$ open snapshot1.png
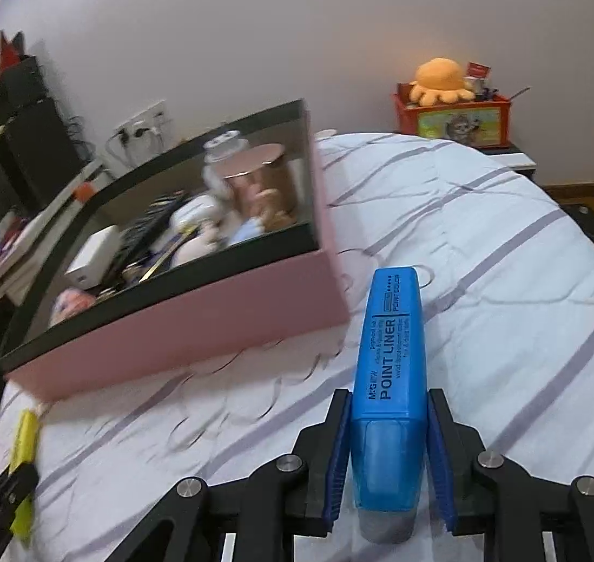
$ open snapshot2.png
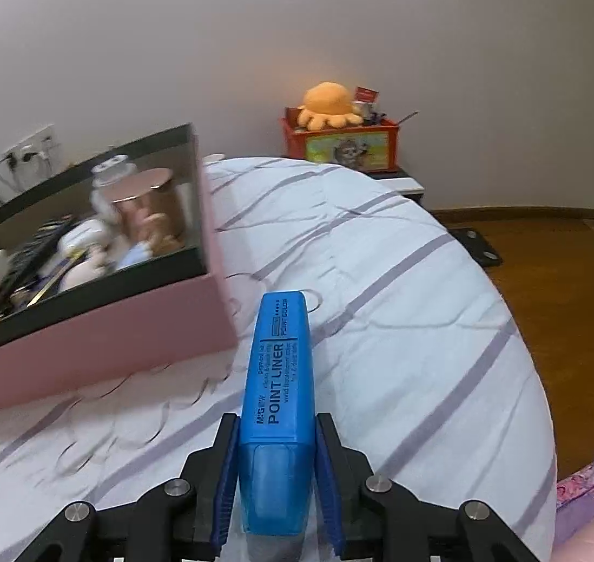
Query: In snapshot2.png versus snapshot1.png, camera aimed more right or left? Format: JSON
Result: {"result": "right"}
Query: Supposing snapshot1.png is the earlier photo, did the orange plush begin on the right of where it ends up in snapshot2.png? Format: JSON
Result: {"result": "yes"}
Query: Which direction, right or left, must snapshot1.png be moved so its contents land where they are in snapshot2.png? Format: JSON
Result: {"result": "left"}
